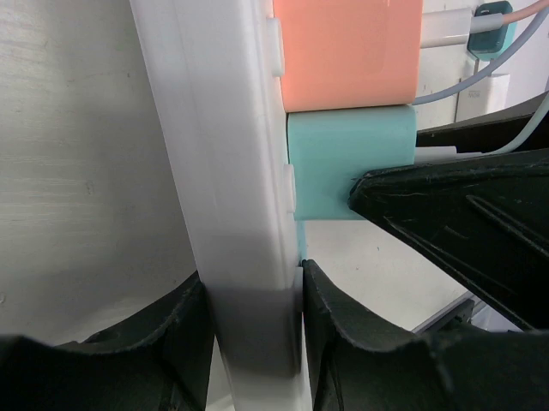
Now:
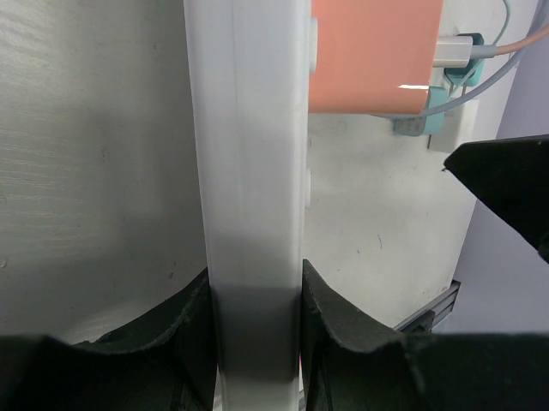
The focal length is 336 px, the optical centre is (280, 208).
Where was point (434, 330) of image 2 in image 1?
[474, 319]
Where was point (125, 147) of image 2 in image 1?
[111, 176]
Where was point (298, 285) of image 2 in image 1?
on the gripper
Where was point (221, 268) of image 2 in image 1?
moved
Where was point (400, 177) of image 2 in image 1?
hidden
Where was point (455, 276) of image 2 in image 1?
hidden
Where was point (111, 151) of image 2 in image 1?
[96, 181]
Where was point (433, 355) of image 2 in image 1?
on the gripper
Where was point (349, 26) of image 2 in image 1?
[313, 37]
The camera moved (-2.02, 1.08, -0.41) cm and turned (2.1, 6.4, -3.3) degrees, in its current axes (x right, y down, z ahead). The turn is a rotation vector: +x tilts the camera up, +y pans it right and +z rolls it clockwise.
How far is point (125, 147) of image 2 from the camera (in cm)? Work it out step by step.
Same point in image 1: (111, 176)
Lens distortion: small
Without the rotation = (111, 176) rotated by (-2.1, -6.4, 3.3) degrees = (64, 175)
Shift in x = 64 - 125 = -61 px
Pixels from centre = 64 - 280 = -216 px
Depth = (focal length * move right - pixels from centre * move ahead) / shift = (336 * (-2.02) - (-216) * (-0.41)) / (-61) = (-678.72 - 88.56) / (-61) = -767.28 / (-61) = 12.6 cm
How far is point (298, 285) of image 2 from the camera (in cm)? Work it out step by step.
Same point in image 1: it moves with the camera, so can't triangulate
Estimated depth: about 10.8 cm
